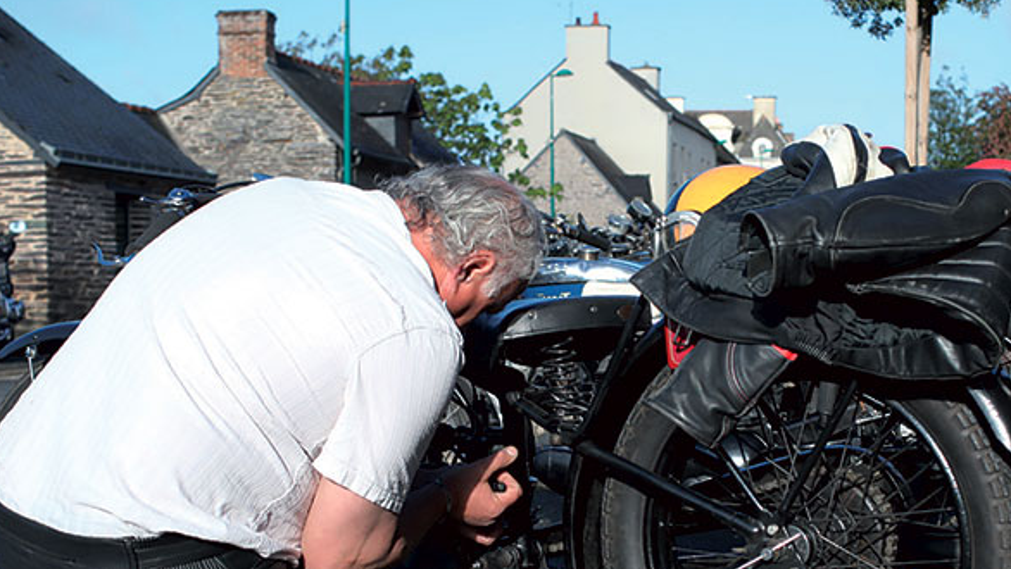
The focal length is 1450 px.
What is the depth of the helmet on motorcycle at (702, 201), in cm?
393.6
